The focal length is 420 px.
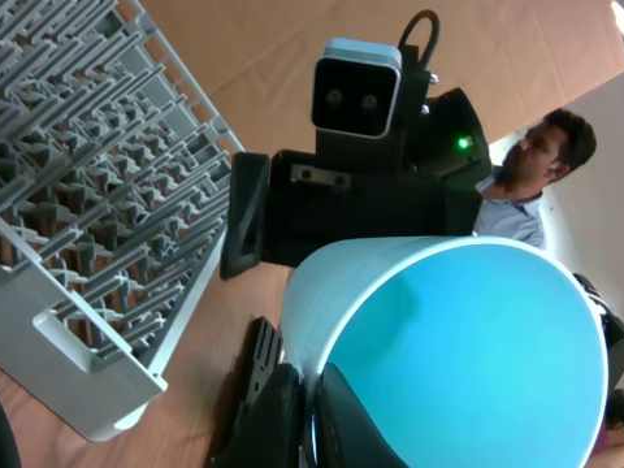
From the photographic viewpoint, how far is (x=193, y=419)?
490 millimetres

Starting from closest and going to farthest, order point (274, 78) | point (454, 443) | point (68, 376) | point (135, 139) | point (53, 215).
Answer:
1. point (454, 443)
2. point (68, 376)
3. point (53, 215)
4. point (135, 139)
5. point (274, 78)

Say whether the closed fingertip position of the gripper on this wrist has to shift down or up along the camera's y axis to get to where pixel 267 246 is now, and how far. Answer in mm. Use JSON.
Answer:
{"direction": "up", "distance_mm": 26}

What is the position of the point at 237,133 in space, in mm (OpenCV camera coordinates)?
(-162, -217, 910)

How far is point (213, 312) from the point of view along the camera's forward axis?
2.046 ft

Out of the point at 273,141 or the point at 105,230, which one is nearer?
the point at 105,230

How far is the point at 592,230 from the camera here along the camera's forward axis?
4004 millimetres

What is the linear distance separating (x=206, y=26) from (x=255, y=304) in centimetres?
54.6

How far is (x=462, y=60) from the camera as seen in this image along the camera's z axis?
0.829 m

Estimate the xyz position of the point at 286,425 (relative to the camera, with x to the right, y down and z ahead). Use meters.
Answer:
(-0.004, 0.030, 0.066)

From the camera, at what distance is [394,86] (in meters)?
0.211

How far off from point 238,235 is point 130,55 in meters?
0.606

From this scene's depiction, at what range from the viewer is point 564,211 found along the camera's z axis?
393.1 cm

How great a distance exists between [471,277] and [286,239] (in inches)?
6.04

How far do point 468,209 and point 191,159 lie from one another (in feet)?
1.984

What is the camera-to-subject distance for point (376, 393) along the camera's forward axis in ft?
0.468

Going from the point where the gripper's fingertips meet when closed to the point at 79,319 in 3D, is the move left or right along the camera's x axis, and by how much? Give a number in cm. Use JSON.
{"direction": "left", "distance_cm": 18.4}

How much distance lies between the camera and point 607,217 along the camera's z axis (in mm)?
3934

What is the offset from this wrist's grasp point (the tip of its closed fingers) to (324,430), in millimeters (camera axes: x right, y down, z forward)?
(4, -1, -25)

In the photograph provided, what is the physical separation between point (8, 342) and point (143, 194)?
0.944 feet

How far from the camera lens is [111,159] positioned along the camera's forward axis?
547 mm

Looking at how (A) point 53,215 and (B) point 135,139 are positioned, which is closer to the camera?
(A) point 53,215

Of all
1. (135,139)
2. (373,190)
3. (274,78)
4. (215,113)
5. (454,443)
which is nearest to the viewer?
(454,443)

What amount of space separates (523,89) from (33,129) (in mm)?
847

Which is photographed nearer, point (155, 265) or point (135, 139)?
point (155, 265)

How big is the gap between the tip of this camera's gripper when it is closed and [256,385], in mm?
526

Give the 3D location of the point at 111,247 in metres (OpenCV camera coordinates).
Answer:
(-0.231, 0.016, 0.482)
